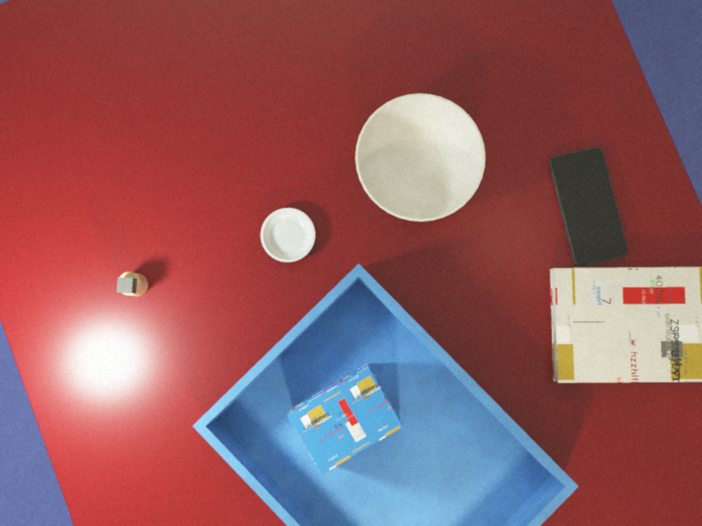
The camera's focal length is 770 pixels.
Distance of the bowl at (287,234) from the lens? 42.8 in.
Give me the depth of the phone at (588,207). 42.6 in.
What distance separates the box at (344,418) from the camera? 38.7 in.
